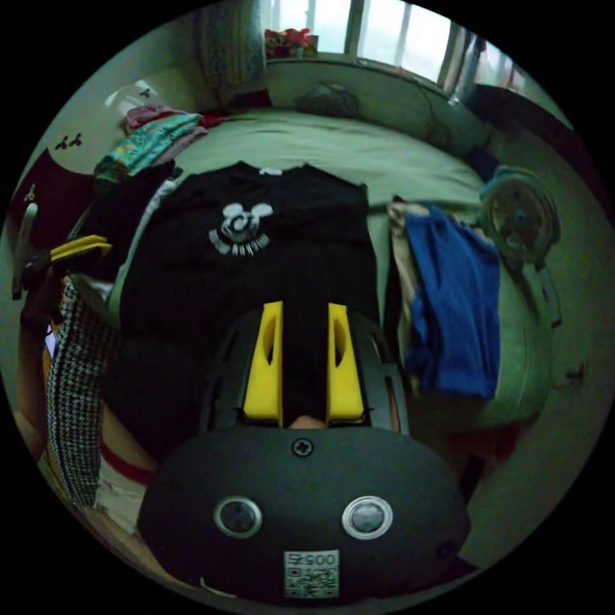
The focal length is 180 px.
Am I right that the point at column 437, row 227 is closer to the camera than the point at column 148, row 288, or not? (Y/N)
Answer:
Y.
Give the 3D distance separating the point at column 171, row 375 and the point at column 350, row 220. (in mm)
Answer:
Approx. 416 mm.
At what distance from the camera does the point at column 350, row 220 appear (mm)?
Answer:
Approx. 310 mm.
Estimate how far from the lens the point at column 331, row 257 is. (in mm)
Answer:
Approx. 290 mm.
